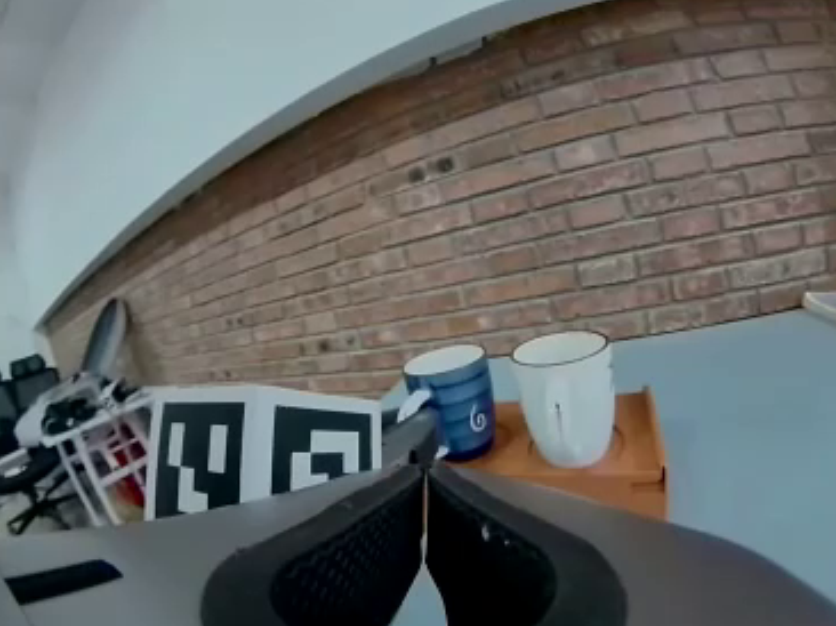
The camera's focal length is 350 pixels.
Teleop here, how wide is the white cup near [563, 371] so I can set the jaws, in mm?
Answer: Maybe 67 mm.
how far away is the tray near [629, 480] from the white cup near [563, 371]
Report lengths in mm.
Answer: About 96 mm, straight-line.
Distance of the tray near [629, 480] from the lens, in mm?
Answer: Close to 209 mm.
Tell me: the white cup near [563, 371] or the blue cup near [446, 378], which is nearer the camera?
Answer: The closer one is the white cup.
